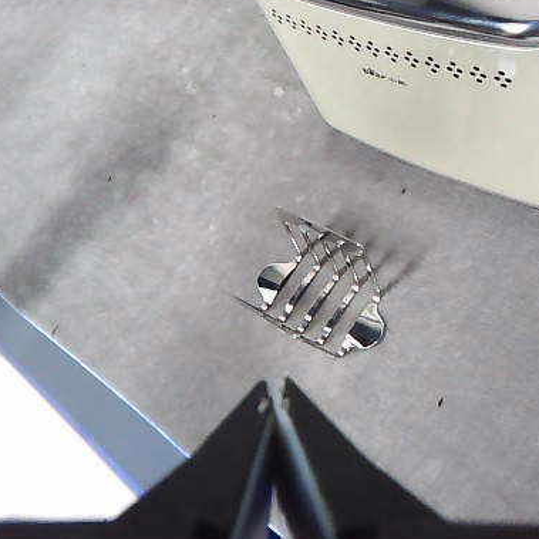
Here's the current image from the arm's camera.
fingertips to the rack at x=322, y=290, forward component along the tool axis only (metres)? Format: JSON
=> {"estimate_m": 0.341}
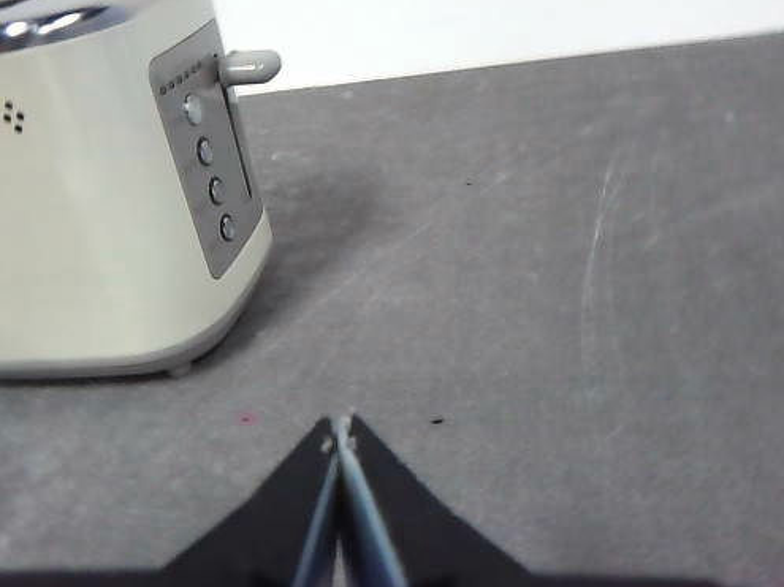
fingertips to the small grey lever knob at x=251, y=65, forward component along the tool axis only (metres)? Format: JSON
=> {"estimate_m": 0.266}
